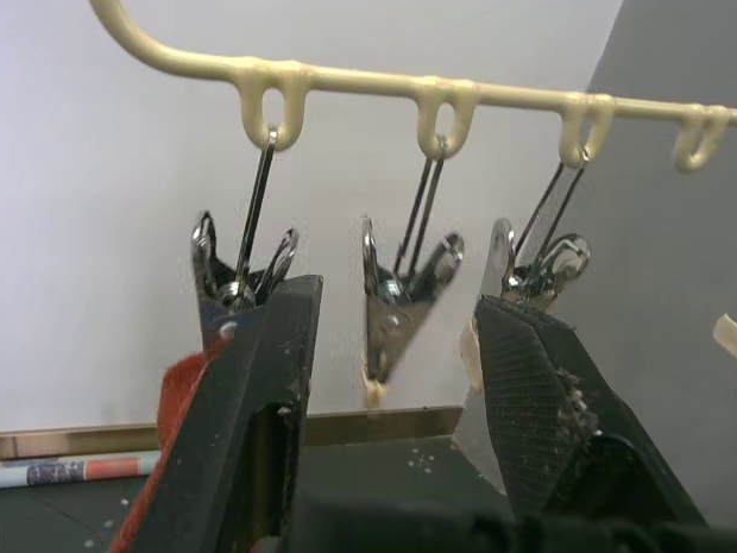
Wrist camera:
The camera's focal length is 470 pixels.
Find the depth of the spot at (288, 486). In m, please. Approx. 0.067 meters.
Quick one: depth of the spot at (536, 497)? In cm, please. Approx. 7.1 centimeters.
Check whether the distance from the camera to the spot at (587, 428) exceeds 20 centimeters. No.
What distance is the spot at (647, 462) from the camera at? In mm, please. Approx. 61 millimeters.
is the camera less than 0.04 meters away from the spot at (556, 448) No.
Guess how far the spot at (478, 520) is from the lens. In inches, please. Approx. 1.9 inches.
